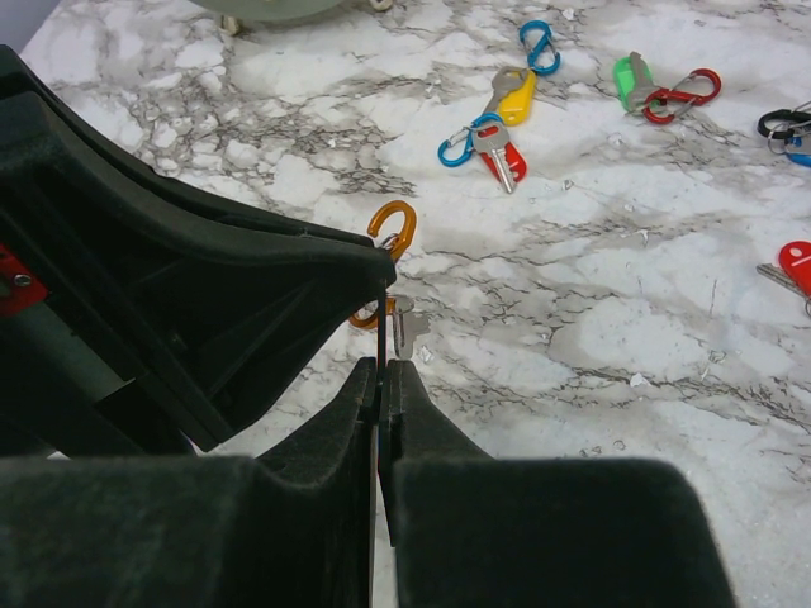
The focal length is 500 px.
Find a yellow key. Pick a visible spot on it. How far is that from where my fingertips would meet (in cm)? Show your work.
Where the fingertips would meet: at (385, 367), depth: about 14.9 cm
Yellow key: at (513, 108), depth: about 35.4 cm
Ahead = object depth - fingertip depth = 35.4 - 14.9 = 20.5 cm
Right of the fingertips: about 8.2 cm
Down from the fingertips: about -15.9 cm
Straight-line distance = sqrt(ahead^2 + right^2 + down^2) = sqrt(20.5^2 + 8.2^2 + (-15.9)^2) = 27.2 cm
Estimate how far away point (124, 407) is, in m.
0.13
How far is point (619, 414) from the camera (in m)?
0.27
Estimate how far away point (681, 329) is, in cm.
27.7
